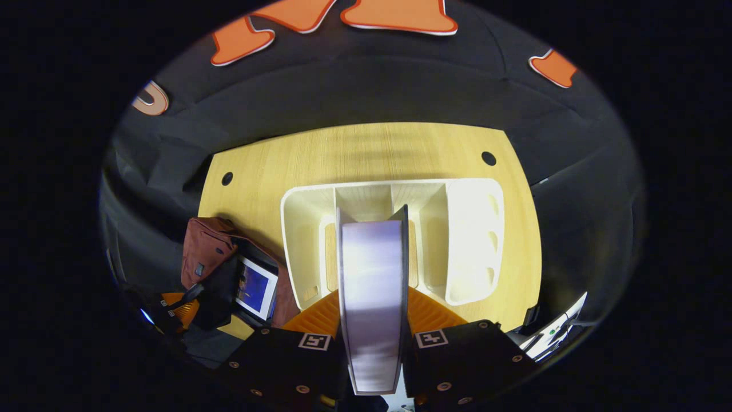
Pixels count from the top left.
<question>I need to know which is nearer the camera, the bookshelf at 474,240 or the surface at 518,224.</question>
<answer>The bookshelf at 474,240 is in front.</answer>
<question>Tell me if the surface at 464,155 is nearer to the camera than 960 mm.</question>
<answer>Yes.</answer>
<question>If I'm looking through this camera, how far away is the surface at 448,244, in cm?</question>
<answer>Roughly 24.3 cm from the viewpoint.</answer>
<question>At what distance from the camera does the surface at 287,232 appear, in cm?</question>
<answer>Roughly 27.3 cm from the viewpoint.</answer>
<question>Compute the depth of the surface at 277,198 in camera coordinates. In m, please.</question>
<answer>About 0.460 m.</answer>
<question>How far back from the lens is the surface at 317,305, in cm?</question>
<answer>Roughly 10.6 cm.</answer>
